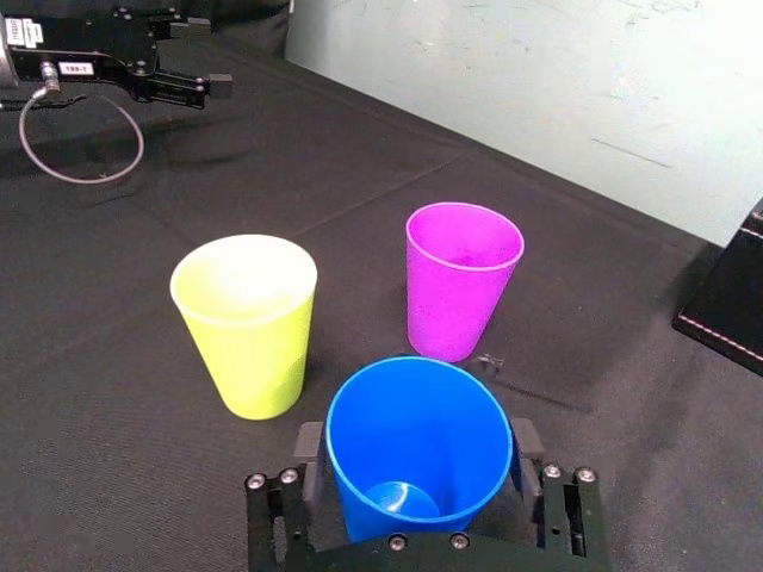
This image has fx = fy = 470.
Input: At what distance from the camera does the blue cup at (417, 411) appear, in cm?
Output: 18.8 centimeters
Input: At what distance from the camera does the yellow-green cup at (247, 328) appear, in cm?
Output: 18.9 centimeters
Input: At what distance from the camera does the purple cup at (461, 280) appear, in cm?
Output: 23.6 centimeters
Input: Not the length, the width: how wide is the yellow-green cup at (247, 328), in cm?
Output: 5.9 centimeters
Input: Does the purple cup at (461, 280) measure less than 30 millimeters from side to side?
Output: no
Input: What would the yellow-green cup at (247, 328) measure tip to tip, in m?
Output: 0.091 meters
